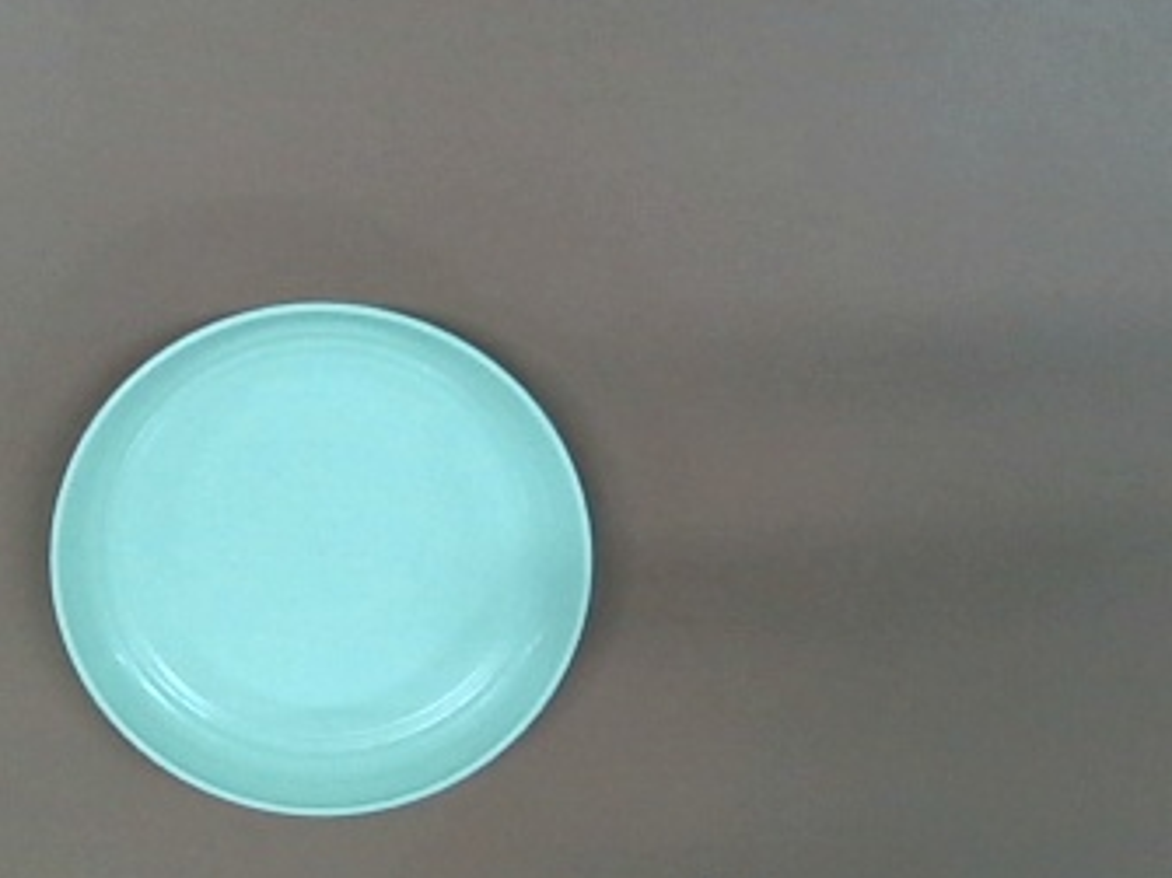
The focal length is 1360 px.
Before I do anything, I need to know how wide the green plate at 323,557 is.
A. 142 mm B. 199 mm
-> B
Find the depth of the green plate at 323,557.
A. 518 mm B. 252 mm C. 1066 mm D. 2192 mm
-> A
